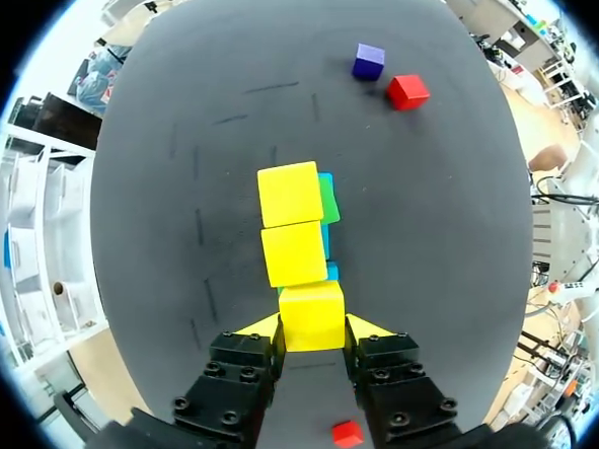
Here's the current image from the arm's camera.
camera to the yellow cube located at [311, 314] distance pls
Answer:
approximately 10 cm
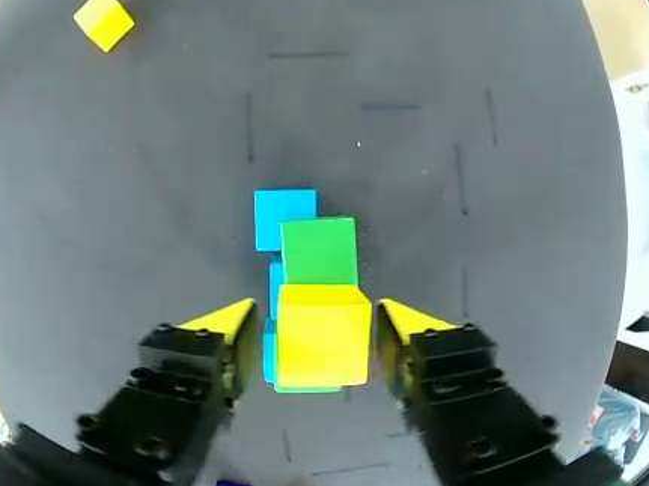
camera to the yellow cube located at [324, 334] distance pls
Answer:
approximately 10 cm
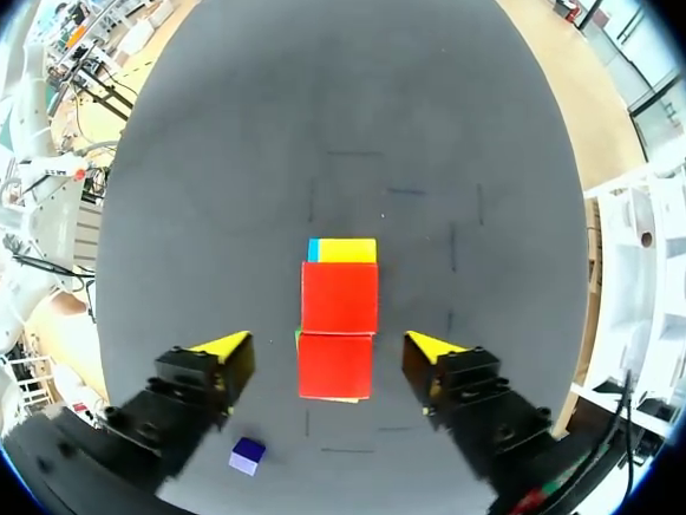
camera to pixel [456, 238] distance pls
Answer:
approximately 21 cm
